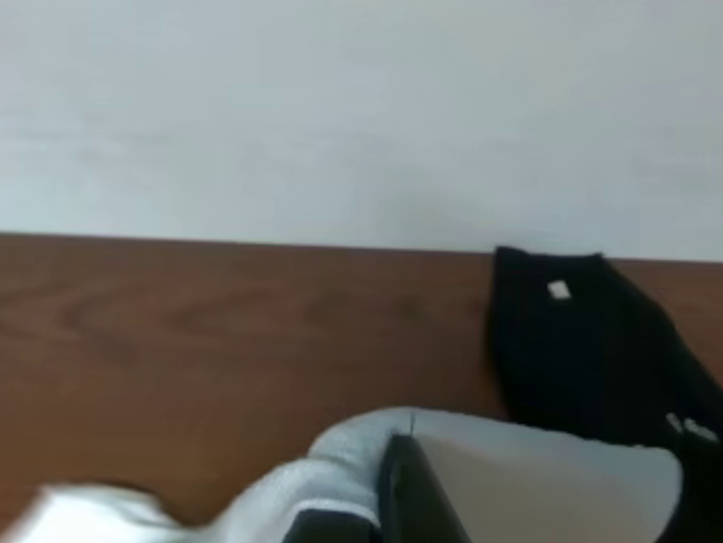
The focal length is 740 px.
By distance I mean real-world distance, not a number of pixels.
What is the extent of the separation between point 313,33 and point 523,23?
17.7cm

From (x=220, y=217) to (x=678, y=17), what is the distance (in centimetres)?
48.2

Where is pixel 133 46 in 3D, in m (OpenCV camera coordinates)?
(-0.196, -0.194, 0.630)

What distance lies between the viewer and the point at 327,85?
25.89 inches

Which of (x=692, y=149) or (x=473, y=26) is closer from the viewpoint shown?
(x=473, y=26)

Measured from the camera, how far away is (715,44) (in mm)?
618

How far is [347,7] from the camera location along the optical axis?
0.60m

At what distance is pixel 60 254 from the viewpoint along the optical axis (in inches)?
31.30

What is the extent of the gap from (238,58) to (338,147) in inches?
5.14

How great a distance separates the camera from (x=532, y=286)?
76.4 cm

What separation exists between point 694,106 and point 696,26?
0.09 meters

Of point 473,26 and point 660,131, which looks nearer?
point 473,26

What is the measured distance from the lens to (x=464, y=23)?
60.8cm

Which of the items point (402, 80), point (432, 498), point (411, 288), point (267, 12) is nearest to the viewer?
point (432, 498)

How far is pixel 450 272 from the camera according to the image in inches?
31.80

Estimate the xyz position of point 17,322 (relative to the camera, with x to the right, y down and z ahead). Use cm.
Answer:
(-33.7, 5.0, 73.6)

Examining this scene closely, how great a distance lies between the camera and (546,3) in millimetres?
592

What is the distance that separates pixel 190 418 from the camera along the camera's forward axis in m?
0.68

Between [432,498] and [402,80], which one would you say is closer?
[432,498]

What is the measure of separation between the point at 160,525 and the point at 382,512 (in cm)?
56.6

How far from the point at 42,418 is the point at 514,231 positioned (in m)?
0.50

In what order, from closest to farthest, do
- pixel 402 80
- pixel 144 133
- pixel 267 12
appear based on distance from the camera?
pixel 267 12
pixel 402 80
pixel 144 133

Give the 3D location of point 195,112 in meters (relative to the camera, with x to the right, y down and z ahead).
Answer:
(-0.154, -0.148, 0.683)
